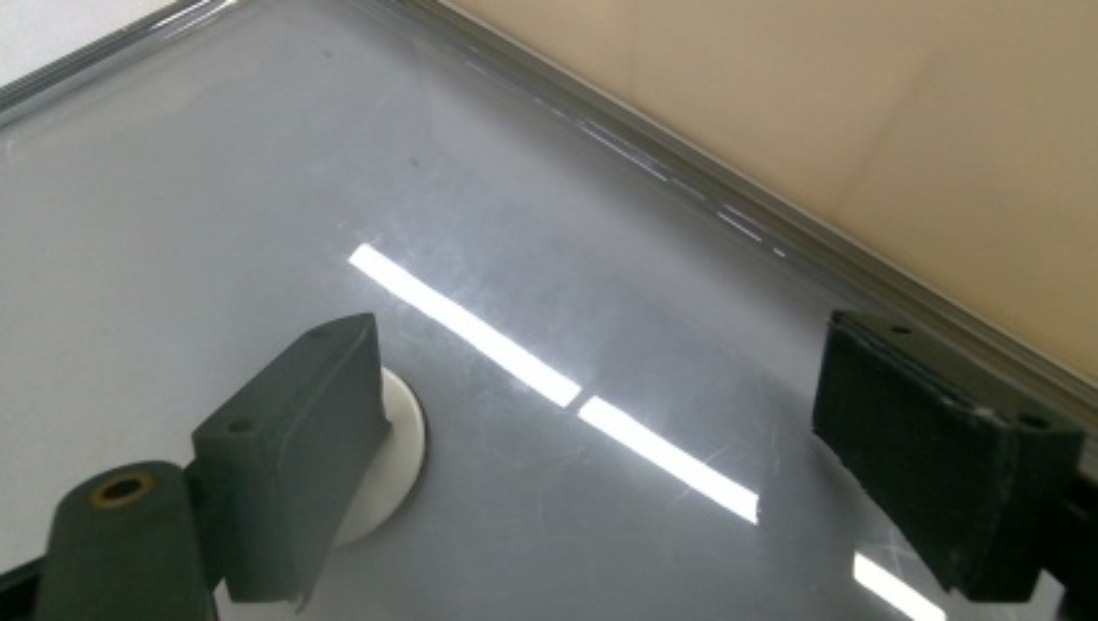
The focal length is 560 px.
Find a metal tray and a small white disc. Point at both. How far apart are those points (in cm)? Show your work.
Metal tray: at (260, 195), depth ≈ 14.0 cm
Small white disc: at (394, 448), depth ≈ 10.4 cm
Offset across the image ≈ 7.0 cm
Depth offset = 14.0 - 10.4 = 3.6 cm
Straight-line distance = √(offset across the image² + depth offset²) = √(7.0² + 3.6²) = 7.9 cm
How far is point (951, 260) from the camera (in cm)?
10.7
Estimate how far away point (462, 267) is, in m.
0.127
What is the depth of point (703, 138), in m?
0.133
